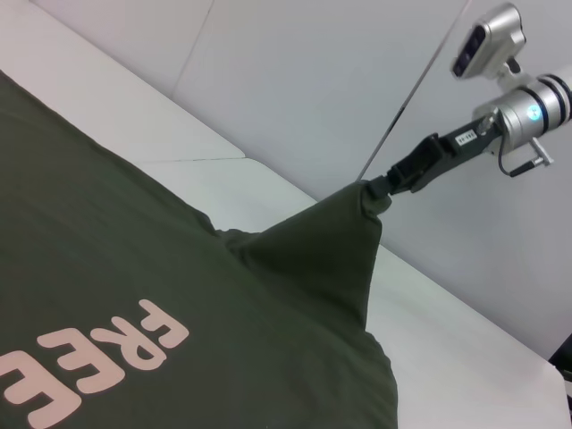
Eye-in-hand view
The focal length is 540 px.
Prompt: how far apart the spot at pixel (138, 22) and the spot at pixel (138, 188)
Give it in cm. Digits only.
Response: 53.2

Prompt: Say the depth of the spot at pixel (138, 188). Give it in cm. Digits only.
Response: 59.4

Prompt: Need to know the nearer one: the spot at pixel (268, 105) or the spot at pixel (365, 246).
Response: spot at pixel (365, 246)

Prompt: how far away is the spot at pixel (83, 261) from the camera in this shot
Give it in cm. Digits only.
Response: 42.6

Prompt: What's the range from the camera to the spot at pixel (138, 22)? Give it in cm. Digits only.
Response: 100.2

